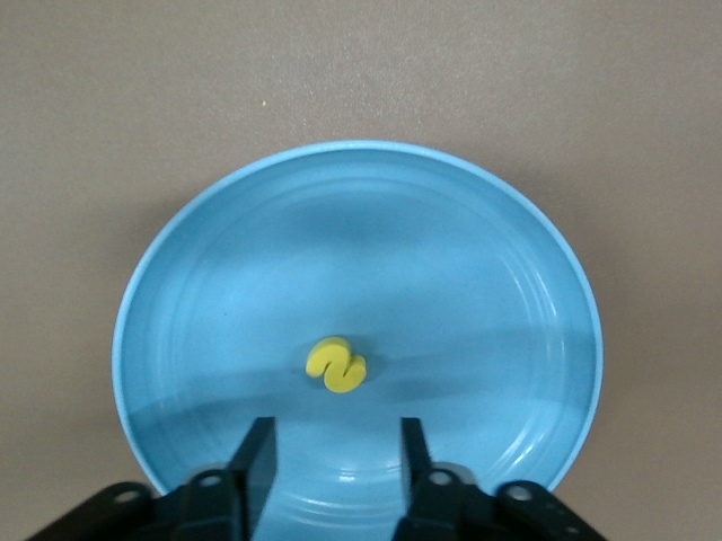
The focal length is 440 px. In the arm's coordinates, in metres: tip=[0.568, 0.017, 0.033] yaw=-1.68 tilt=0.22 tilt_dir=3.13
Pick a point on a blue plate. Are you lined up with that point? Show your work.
Blue plate: pixel (392, 247)
Where the gripper would land: (339, 390)
Error right in the picture ≈ 0.025 m
Error up in the picture ≈ 0.065 m
Picture right, in the arm's axes = (cos(yaw), sin(yaw)) = (cos(-1.68), sin(-1.68)) = (-0.109, -0.994)
Picture up, in the arm's axes = (-sin(yaw), cos(yaw)) = (0.994, -0.109)
Move = error right × picture right + error up × picture up = 0.025 × (-0.109, -0.994) + 0.065 × (0.994, -0.109) = (0.062, -0.032) m
Goal = tip + move = (0.568, 0.017) + (0.062, -0.032) = (0.630, -0.015) m
Distance to move = √(0.062² + (-0.032)²) = 0.070 m
Lined up (within 0.02 m)? 0.070 ≥ 0.02, so no
